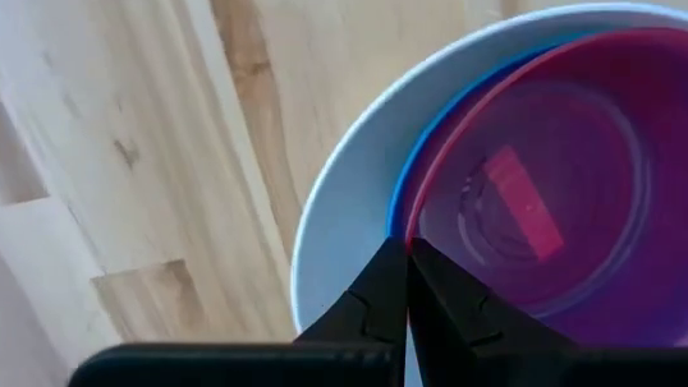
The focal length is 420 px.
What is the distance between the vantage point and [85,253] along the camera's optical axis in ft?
0.633

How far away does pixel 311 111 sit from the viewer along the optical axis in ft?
0.559

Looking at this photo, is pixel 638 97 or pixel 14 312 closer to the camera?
pixel 638 97

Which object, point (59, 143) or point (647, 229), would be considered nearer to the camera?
point (647, 229)

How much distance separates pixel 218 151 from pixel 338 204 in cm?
7.1

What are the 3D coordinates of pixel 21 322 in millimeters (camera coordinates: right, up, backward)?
(-154, -62, -205)

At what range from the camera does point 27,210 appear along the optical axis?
0.186m

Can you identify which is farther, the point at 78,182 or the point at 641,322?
the point at 78,182

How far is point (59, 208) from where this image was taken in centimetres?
18.6

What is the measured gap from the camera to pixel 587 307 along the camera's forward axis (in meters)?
0.160

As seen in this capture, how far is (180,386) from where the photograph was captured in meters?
0.035

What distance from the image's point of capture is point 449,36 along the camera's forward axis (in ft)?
0.525

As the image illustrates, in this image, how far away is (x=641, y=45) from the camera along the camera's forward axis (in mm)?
114

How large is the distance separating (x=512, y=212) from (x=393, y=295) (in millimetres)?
102

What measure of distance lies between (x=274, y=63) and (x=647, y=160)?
0.145 meters

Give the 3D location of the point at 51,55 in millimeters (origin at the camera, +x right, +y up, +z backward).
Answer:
(-112, 53, -164)

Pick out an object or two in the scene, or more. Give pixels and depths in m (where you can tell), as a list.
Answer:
- pinkish-red bowl (569, 202): 0.156 m
- blue bowl (406, 178)

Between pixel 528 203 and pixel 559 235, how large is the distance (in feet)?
0.063
